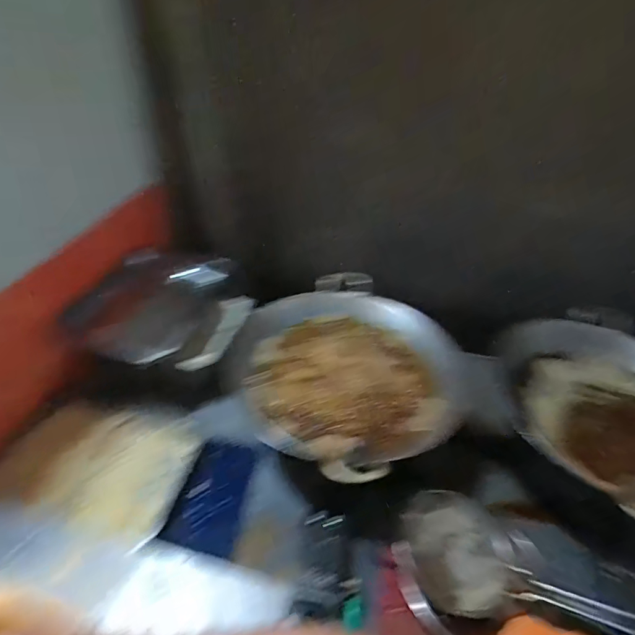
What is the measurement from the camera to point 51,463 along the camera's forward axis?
0.812m

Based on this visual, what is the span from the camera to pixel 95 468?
0.831 m

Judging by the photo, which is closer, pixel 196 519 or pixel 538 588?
pixel 538 588

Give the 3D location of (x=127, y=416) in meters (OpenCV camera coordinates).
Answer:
(-0.419, 0.219, 0.942)

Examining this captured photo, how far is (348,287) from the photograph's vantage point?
107.3cm

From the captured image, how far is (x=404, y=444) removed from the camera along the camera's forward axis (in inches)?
31.40

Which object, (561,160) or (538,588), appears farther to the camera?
(538,588)

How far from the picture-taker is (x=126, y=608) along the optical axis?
58.4 cm

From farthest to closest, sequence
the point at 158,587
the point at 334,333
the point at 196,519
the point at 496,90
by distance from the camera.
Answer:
the point at 334,333 > the point at 196,519 > the point at 496,90 > the point at 158,587

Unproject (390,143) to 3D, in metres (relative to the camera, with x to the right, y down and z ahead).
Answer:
(0.160, -0.383, 0.941)

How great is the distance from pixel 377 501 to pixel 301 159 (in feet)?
2.689

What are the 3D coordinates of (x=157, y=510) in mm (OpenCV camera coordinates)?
(-304, 367, 812)

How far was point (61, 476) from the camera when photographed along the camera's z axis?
79.7 cm

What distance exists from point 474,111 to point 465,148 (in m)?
0.071

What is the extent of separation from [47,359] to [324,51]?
0.879 meters

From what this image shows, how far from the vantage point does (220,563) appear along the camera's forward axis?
63.0 cm

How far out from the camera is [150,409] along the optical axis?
0.968 meters

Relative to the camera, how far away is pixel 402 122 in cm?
89.8

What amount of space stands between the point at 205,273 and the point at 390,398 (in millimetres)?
635

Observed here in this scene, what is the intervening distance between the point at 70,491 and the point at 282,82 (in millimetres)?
963

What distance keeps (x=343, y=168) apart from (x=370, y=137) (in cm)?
10.6

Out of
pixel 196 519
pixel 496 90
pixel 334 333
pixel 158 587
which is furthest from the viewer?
pixel 334 333
